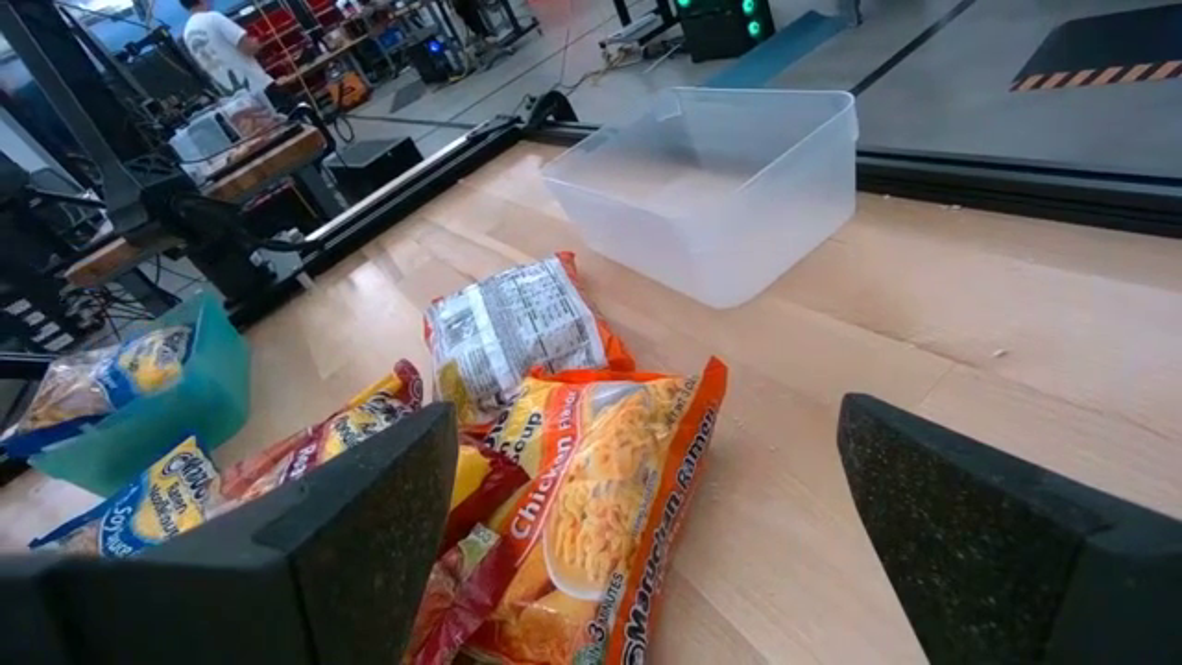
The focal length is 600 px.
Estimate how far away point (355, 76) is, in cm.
550.6
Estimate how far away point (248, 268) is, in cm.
66.0
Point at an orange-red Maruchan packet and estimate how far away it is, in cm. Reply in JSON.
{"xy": [604, 433], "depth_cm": 23.5}
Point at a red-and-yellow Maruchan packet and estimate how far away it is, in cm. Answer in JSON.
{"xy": [519, 322], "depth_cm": 33.8}
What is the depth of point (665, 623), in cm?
21.5
